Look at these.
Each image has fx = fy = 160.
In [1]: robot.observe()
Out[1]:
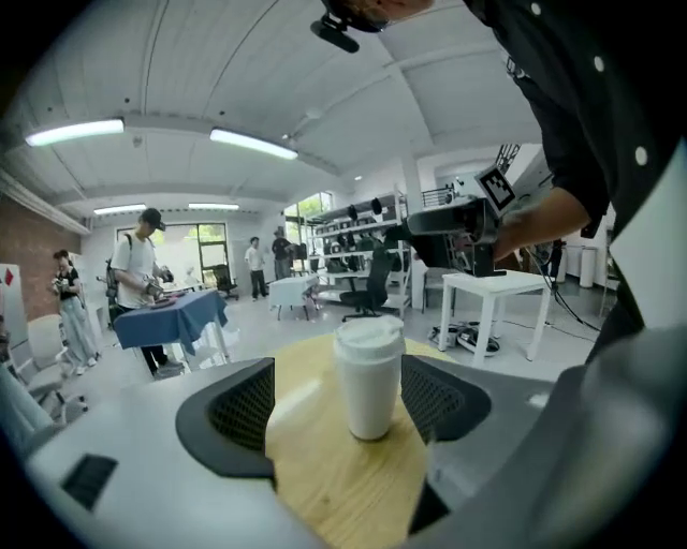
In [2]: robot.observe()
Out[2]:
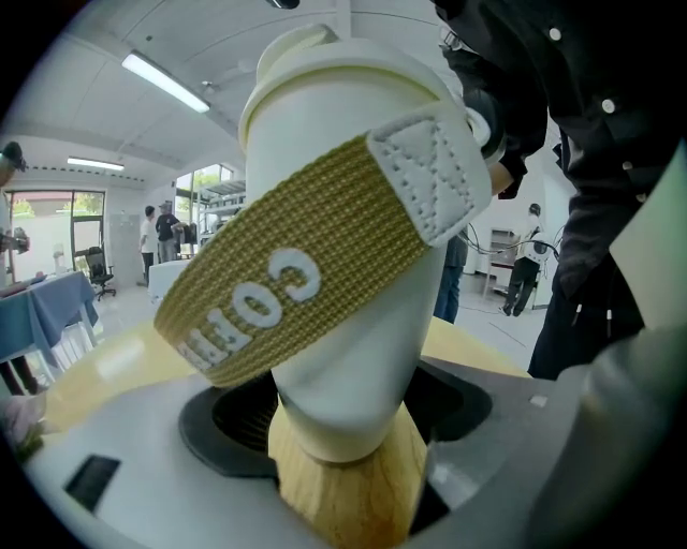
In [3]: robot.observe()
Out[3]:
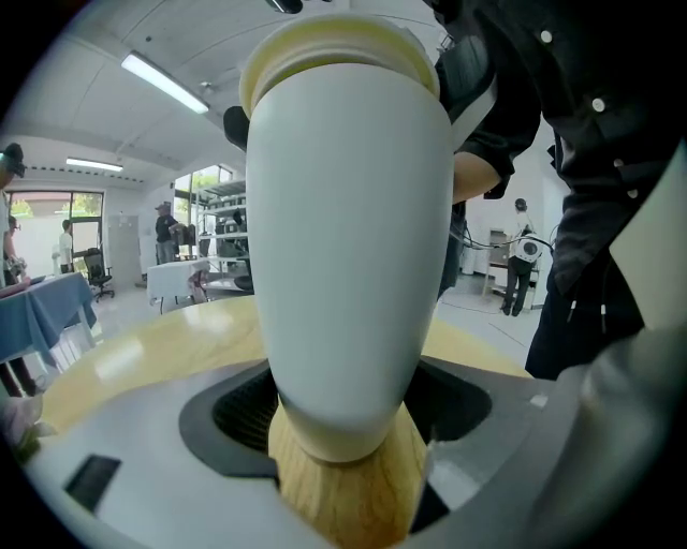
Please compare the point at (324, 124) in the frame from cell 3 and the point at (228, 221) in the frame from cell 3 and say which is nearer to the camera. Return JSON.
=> {"result": "point at (324, 124) in the frame from cell 3"}
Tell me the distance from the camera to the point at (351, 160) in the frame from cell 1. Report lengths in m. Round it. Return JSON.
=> {"result_m": 3.0}
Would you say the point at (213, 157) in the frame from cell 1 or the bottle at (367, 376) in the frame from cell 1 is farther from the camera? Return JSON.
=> {"result": "point at (213, 157) in the frame from cell 1"}
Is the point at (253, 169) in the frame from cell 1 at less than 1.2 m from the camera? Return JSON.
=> {"result": false}
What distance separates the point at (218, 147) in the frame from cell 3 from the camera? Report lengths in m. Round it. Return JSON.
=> {"result_m": 2.2}
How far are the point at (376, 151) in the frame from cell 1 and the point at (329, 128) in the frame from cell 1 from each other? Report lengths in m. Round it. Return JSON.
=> {"result_m": 1.1}
